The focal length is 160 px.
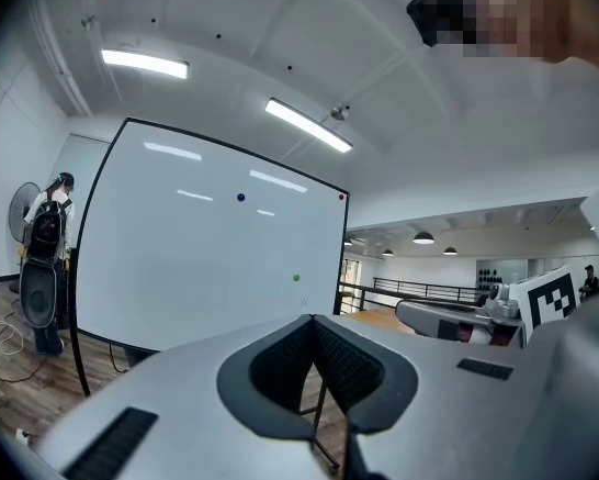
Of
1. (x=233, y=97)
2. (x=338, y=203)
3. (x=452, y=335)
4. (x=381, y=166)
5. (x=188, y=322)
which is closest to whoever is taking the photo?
(x=452, y=335)

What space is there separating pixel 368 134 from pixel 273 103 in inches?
71.26

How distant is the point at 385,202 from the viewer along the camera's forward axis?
289.9 cm

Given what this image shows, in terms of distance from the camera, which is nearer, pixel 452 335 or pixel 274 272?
pixel 452 335

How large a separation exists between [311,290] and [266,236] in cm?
32.7

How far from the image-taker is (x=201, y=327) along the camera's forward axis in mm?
548

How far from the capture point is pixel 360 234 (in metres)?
5.040

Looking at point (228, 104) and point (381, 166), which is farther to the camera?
point (381, 166)

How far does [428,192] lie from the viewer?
2.221 m

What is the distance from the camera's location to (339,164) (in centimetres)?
322.5

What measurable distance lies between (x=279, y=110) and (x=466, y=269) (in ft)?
20.323

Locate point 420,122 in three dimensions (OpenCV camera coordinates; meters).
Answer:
(1.876, -1.865, 1.851)

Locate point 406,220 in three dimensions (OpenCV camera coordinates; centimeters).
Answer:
(186.5, -33.9, 253.1)

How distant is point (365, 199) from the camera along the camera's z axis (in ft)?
10.789

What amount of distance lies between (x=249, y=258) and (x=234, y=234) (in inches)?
4.38

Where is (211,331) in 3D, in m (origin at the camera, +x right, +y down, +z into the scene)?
(-0.343, 0.349, 0.564)

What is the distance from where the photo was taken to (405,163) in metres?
2.545

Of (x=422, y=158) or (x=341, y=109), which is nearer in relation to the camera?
(x=341, y=109)

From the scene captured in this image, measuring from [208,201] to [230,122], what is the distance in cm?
277.6

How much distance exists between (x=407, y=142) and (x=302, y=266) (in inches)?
122.05

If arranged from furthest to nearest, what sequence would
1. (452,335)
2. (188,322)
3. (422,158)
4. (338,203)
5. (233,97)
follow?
1. (422,158)
2. (233,97)
3. (338,203)
4. (188,322)
5. (452,335)

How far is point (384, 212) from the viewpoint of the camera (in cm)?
290.1

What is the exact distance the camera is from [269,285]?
0.677 metres
